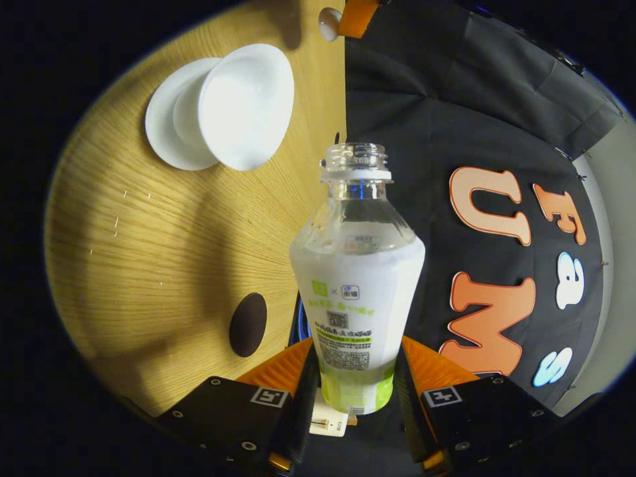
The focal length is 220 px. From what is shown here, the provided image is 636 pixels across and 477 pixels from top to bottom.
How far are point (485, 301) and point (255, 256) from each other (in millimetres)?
549

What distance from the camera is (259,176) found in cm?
24.0

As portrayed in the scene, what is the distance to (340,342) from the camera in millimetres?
79

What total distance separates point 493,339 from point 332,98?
835mm

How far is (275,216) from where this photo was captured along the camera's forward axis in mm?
306

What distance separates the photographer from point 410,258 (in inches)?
2.64

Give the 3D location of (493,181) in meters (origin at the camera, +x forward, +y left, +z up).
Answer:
(0.490, -0.559, 0.223)

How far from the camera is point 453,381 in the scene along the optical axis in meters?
0.059

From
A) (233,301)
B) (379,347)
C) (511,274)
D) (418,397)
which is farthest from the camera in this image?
(511,274)

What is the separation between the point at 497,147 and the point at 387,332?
83.7 centimetres

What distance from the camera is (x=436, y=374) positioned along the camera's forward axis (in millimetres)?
69

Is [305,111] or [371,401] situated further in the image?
[305,111]

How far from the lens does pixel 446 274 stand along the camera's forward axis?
0.452 m

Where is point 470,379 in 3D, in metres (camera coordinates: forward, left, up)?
(0.056, -0.065, -0.074)

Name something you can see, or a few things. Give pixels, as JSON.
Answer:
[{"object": "teacup", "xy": [247, 106]}, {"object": "coaster", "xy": [248, 324]}, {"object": "uncapped water bottle", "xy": [356, 291]}]

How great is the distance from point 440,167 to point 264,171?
1.786ft

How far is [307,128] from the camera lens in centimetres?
33.9

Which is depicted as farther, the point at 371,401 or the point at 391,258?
the point at 371,401
